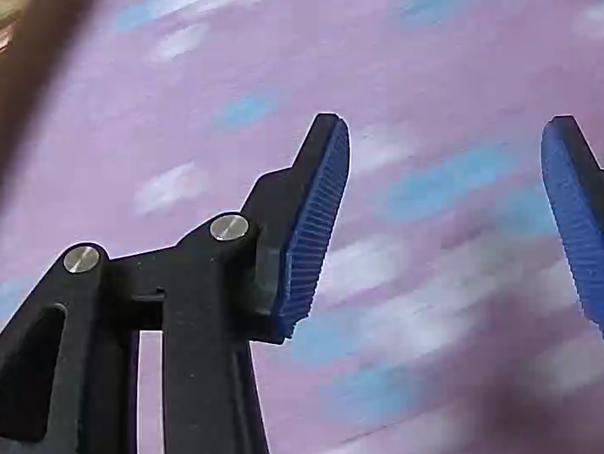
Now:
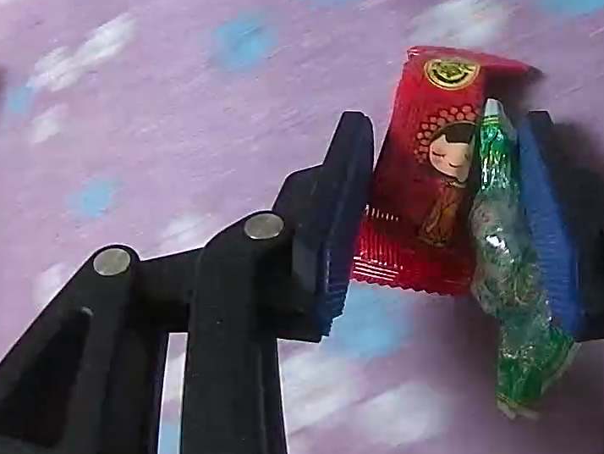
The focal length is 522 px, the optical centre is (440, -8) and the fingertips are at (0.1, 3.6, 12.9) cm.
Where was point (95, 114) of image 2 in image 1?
[250, 39]
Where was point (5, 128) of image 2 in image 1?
[109, 40]
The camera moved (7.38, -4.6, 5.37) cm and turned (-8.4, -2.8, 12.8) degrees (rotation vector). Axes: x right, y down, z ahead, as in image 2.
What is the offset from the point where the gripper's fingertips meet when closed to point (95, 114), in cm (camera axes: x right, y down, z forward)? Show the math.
Same point in image 1: (250, 39)
Lens distortion: too large to triangulate
Estimated depth ~ 18.4 cm
Right of the camera ~ -14.8 cm
Down from the camera ~ 5.3 cm
From the fingertips = (right, down, depth) - fingertips = (-14.8, 5.3, 18.4) - (0.1, 3.6, 12.9) = (-14.9, 1.7, 5.5) cm
Would closing now pinch that exact spot? no
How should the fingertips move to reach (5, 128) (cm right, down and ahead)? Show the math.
Same point in image 1: (109, 40)
Lens distortion: too large to triangulate
Estimated depth ~ 20.2 cm
Right of the camera ~ -23.6 cm
Down from the camera ~ 7.4 cm
From the fingertips = (right, down, depth) - fingertips = (-23.6, 7.4, 20.2) - (0.1, 3.6, 12.9) = (-23.7, 3.8, 7.3) cm
Would closing now pinch that exact spot? no
